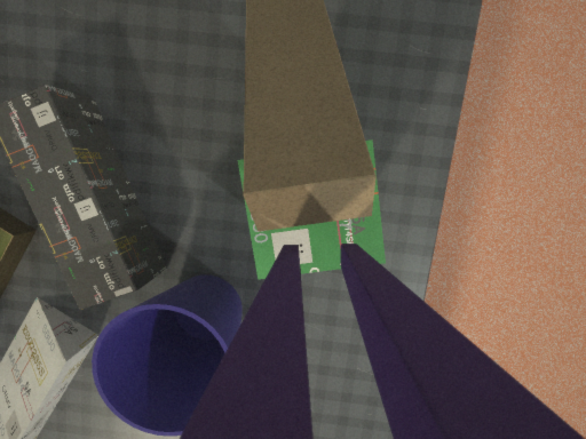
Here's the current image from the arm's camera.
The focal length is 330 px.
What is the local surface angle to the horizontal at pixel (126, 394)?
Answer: 82 degrees.
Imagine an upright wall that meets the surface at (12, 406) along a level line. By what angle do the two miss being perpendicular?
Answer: 33 degrees.
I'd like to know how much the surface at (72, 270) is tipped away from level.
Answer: 0 degrees.
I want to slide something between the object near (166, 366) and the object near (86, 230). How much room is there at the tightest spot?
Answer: 1.1cm.
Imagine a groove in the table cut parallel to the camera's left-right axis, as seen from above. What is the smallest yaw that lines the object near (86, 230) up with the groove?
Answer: 70 degrees.
